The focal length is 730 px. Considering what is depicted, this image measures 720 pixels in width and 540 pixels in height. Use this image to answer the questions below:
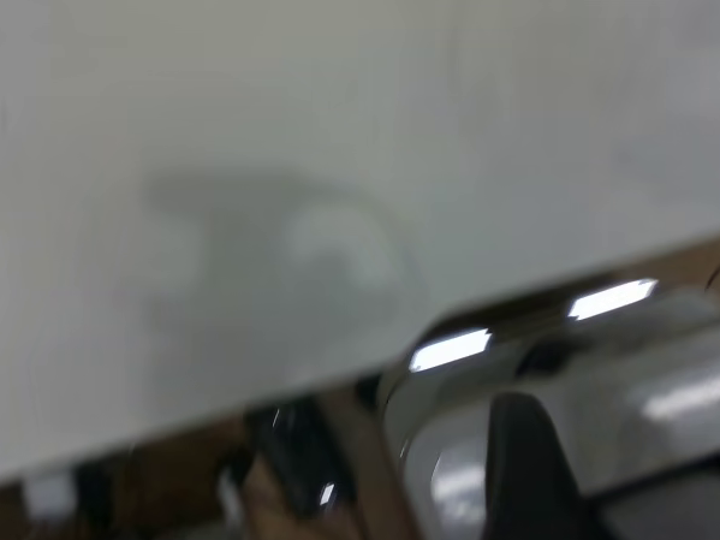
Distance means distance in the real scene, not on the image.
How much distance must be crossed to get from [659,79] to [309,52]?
23.5 cm

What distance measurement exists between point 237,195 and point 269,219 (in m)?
0.03

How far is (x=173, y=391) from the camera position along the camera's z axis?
1.617ft

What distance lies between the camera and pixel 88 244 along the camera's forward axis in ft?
1.57

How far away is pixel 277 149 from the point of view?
1.580 ft

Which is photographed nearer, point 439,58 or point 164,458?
point 439,58

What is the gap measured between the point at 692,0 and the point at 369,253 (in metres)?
0.27

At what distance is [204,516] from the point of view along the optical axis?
4.661 feet

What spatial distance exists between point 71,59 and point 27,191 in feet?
0.29

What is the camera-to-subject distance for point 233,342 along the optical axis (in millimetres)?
493

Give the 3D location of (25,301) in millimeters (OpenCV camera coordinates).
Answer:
(-214, 20, 478)

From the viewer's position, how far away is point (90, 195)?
1.557 ft

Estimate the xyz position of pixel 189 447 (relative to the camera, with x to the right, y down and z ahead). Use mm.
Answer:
(-323, 338, 1400)

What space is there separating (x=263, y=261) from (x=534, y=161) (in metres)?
0.19

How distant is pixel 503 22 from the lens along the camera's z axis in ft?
1.60

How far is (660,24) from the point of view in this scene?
49.5 cm

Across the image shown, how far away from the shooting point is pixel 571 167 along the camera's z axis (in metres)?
0.50

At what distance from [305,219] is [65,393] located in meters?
0.19

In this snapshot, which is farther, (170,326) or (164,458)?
(164,458)

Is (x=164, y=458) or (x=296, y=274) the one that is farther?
(x=164, y=458)

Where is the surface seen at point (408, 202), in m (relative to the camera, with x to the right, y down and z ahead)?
(0.032, -0.045, 0.493)
